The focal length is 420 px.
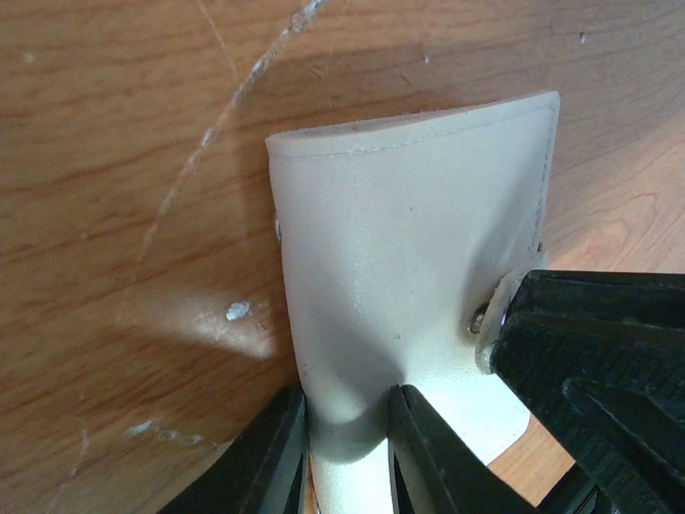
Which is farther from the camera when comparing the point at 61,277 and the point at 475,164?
the point at 475,164

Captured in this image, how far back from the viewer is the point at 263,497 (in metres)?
0.06

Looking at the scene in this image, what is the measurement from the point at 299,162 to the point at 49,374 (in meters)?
0.05

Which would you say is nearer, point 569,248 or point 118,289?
point 118,289

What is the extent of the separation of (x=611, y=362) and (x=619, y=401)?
2.4 cm

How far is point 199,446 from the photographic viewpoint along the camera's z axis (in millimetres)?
85

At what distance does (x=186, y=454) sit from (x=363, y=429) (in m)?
0.04

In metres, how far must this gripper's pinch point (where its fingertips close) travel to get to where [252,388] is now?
0.02

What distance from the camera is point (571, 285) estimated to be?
93mm

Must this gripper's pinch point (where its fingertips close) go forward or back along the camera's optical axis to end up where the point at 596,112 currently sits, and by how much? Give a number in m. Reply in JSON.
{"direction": "forward", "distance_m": 0.047}

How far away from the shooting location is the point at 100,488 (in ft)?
0.25

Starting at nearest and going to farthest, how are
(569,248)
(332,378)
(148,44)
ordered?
(148,44) < (332,378) < (569,248)

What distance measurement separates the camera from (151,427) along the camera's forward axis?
0.08 meters

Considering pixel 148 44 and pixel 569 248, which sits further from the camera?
pixel 569 248

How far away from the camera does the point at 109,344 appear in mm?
69

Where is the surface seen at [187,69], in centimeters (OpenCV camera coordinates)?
(-2.3, -2.9, 6.4)

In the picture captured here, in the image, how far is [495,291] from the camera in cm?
10.5

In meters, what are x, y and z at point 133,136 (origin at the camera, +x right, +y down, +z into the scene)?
(-0.031, -0.018, 0.062)

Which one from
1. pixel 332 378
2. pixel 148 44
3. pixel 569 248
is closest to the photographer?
pixel 148 44

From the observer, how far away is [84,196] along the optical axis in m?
0.06

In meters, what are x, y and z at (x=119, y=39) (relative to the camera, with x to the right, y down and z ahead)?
(-0.031, -0.031, 0.058)

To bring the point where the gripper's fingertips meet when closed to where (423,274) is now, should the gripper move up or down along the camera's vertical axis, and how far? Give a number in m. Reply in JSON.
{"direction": "up", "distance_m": 0.031}

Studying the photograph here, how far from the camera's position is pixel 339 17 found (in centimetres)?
7.7

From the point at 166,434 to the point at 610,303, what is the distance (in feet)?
0.32

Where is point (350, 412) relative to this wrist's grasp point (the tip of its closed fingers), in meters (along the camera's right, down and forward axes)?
(0.001, -0.003, -0.009)

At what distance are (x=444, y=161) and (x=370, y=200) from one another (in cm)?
1.9

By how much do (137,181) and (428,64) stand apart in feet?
0.22
